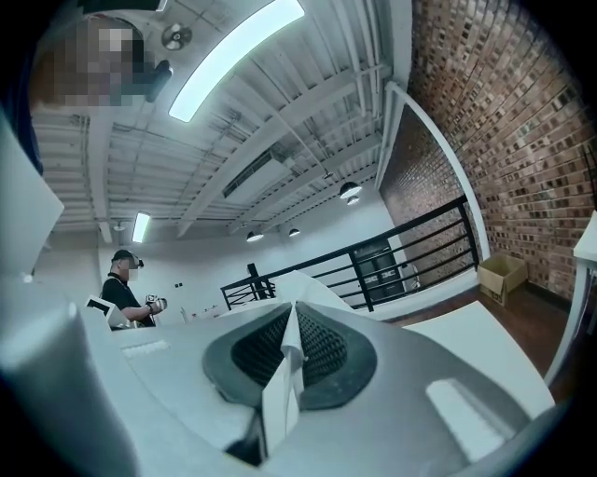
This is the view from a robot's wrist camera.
Question: Find how much deeper point 358,206 is than point 179,215 in this image.
Answer: 2.28 m

Question: Estimate the distance between the camera and point 301,229.
Answer: 5.87 m

Question: Not the pixel distance, the real one: how far is point 179,215 from point 301,229?
Answer: 4.31 m

Question: Quick one: depth of point 198,317?
Answer: 3.17 m

Question: Point 330,249 or point 350,192, which one's closer?
Answer: Point 350,192

Question: Point 340,242: less than 10 m from camera? Answer yes or no.
Answer: Yes

Question: How far apart, point to point, are point 350,192 and point 198,317?
Answer: 5.03 m

